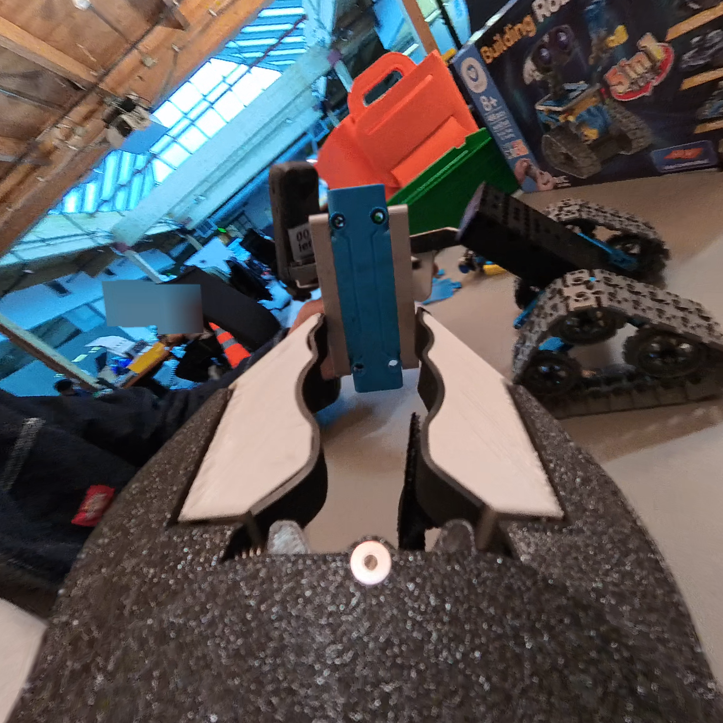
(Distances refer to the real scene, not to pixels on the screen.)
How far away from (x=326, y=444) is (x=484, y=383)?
0.312m

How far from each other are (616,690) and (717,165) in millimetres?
453

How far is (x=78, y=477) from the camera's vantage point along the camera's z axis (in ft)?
1.210

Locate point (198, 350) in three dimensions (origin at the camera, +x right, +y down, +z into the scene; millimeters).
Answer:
(-1635, -118, 3432)

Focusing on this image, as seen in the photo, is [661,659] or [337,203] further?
[337,203]

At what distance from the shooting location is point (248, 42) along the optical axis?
4.888 meters

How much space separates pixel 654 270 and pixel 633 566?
0.968 ft

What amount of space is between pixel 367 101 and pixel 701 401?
106.4cm

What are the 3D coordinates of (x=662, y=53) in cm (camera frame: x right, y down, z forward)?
(25.3, -25.9, 26.0)

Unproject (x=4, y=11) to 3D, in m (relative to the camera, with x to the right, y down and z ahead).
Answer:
(-2.928, -2.884, 2.762)

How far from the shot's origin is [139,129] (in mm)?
3772

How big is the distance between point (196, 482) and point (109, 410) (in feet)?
1.553

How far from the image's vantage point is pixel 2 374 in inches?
192.18

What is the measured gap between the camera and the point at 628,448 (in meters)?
0.184

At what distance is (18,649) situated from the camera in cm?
27.5

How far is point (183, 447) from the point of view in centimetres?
7.8

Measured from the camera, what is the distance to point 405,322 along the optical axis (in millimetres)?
145

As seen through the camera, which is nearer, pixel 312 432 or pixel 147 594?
pixel 147 594

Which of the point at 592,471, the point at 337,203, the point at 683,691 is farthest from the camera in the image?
the point at 337,203

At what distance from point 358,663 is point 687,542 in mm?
181

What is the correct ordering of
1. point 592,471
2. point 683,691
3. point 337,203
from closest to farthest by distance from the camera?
point 683,691, point 592,471, point 337,203

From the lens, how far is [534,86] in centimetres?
37.3
